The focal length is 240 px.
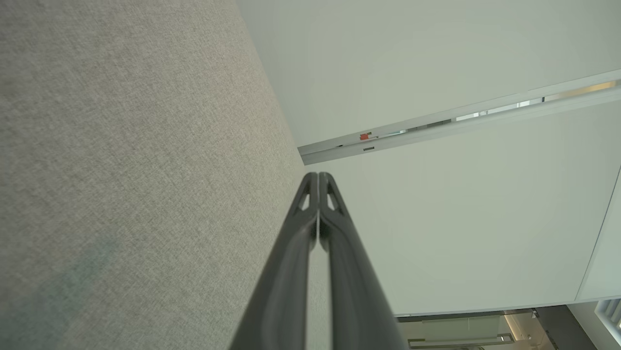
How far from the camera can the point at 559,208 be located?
2.474 feet

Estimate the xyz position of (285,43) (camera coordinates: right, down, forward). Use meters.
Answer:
(-0.066, -0.347, 0.649)

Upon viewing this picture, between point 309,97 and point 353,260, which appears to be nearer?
point 353,260

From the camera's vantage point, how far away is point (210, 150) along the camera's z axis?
0.718 ft

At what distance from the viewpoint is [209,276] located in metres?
0.19

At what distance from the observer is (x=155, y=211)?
159 millimetres

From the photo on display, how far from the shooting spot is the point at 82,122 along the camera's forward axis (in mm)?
129

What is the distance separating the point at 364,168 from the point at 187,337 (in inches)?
28.11

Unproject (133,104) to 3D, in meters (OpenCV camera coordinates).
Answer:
(-0.121, -0.044, 0.158)

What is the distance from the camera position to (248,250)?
0.792 feet

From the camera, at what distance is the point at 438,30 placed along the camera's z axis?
1.901 ft

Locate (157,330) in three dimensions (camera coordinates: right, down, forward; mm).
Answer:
(-98, 104, 148)

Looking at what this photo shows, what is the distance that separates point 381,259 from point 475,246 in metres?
0.37

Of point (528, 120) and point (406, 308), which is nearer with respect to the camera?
point (528, 120)

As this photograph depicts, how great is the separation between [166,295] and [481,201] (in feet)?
3.08

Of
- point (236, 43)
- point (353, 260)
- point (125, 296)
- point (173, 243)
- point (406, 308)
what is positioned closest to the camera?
point (353, 260)

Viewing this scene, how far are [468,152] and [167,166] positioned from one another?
81.1 cm

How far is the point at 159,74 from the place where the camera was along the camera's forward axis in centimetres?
18.3

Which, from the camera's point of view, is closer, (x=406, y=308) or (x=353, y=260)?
(x=353, y=260)

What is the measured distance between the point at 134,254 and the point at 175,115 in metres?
0.11

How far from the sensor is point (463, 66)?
1.996 feet

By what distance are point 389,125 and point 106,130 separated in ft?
2.29

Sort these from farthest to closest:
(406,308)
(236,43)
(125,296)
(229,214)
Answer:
(406,308), (236,43), (229,214), (125,296)
